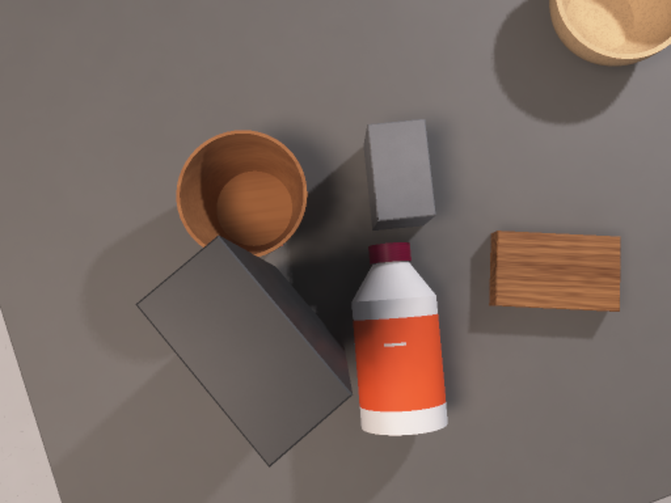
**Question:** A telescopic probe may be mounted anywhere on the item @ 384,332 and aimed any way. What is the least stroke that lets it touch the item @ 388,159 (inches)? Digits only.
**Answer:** 0.6

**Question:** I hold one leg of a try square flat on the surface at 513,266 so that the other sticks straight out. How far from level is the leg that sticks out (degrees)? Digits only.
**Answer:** 90

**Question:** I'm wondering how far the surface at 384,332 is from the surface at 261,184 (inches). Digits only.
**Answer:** 6.0

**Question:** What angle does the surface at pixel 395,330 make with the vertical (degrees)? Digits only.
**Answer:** 83

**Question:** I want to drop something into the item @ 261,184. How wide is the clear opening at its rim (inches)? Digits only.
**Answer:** 3.3

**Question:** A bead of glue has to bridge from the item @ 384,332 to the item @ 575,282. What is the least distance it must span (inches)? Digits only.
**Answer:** 1.8

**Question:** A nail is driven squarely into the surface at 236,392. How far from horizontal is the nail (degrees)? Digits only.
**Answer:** 90

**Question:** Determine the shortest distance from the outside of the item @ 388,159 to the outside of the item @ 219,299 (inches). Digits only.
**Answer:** 2.9

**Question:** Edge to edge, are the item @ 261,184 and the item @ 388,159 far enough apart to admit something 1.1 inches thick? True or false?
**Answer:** true

